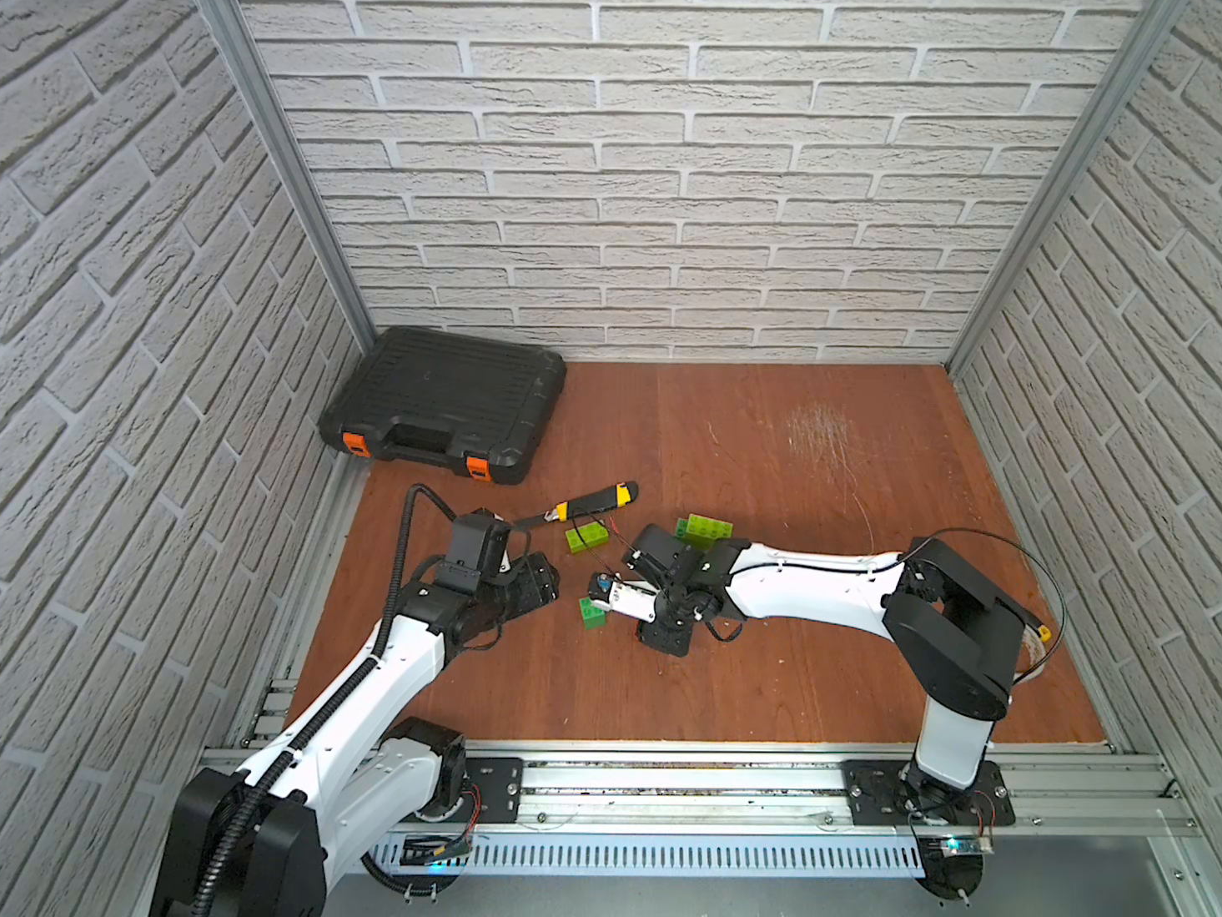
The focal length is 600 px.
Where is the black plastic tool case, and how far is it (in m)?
(426, 395), 1.079 m
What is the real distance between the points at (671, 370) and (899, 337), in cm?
47.1
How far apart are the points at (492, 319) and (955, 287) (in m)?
0.89
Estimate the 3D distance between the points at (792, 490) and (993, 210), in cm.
58.1
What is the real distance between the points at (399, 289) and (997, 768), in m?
1.20
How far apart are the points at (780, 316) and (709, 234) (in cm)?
24.1
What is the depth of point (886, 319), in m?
1.20
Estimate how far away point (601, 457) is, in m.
1.09
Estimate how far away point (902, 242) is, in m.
1.07
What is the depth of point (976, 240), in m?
1.06
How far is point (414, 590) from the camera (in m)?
0.61
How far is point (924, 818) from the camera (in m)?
0.73
